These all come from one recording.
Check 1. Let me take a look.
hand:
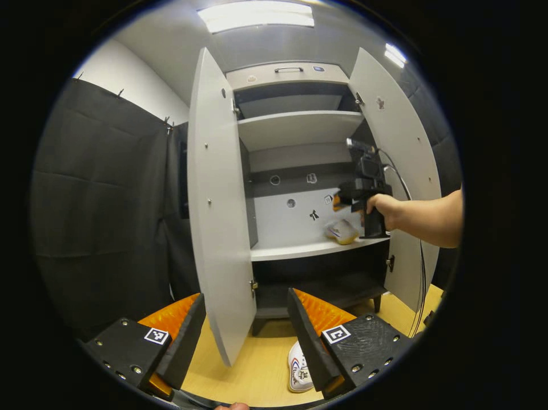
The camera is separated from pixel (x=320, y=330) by 0.084 metres.
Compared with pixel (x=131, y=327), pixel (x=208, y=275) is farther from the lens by 0.170 metres.
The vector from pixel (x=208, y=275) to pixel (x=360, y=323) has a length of 0.211 metres.
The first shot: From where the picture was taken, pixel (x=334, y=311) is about 0.101 metres away.
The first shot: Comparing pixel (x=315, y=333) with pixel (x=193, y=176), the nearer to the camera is pixel (x=315, y=333).
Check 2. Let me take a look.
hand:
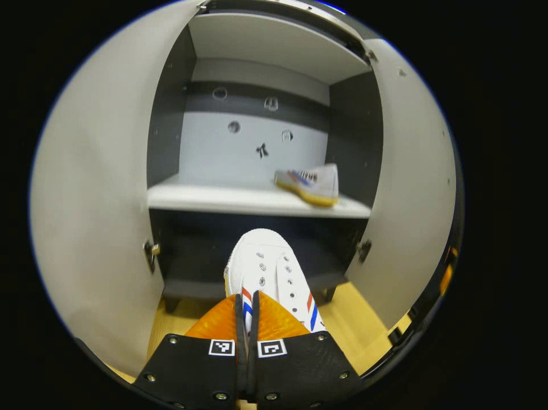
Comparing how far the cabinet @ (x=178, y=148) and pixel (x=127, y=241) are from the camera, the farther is the cabinet @ (x=178, y=148).
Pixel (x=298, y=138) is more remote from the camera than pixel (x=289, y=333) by 0.442 metres.
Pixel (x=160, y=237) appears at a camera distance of 0.295 metres.
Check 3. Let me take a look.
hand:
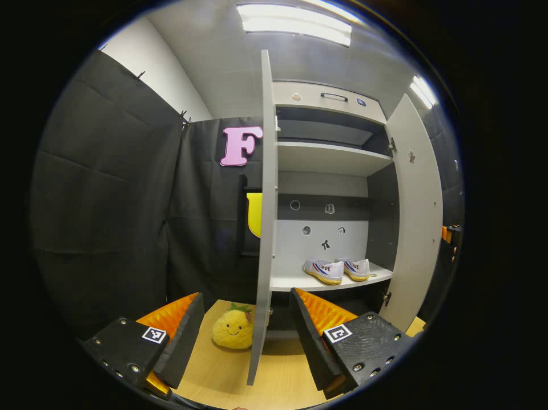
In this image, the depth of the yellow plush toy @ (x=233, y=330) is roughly 0.484 metres.
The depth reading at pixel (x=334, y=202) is 0.787 metres.
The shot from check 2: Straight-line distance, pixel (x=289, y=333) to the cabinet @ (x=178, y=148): 0.472 metres.
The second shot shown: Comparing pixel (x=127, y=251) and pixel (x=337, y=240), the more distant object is pixel (x=337, y=240).
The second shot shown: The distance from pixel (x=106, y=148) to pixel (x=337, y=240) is 0.510 metres.
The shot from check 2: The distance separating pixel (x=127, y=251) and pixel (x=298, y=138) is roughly 0.523 metres.
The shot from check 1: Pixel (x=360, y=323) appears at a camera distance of 0.076 metres.
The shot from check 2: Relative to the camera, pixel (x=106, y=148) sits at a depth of 0.110 metres.
